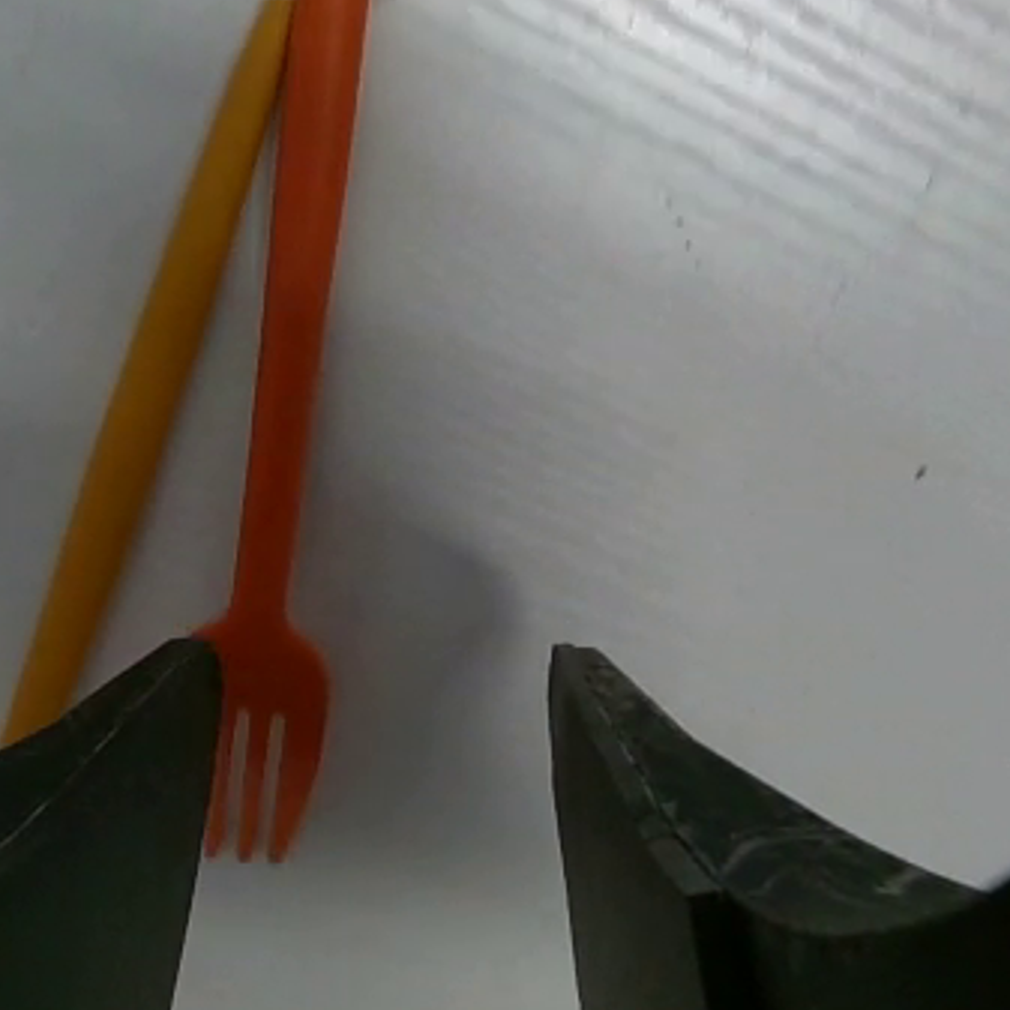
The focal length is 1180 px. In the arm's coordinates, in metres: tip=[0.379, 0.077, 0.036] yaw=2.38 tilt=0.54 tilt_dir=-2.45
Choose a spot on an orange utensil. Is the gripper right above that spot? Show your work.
Orange utensil: pixel (274, 669)
Where the gripper would land: (374, 601)
Error right in the picture ~ -0.014 m
Error up in the picture ~ -0.011 m
Picture right, in the arm's axes = (cos(yaw), sin(yaw)) = (cos(2.38), sin(2.38)) = (-0.724, 0.690)
Picture up, in the arm's axes = (-sin(yaw), cos(yaw)) = (-0.690, -0.724)
Move = error right * picture right + error up * picture up = -0.014 * (-0.724, 0.690) + (-0.011) * (-0.690, -0.724) = (0.018, -0.002) m
Goal = tip + move = (0.379, 0.077) + (0.018, -0.002) = (0.397, 0.075) m
Distance to move = sqrt(0.018**2 + (-0.002)**2) = 0.018 m
Lined up (within 0.02 m)? 0.018 < 0.02, so yes
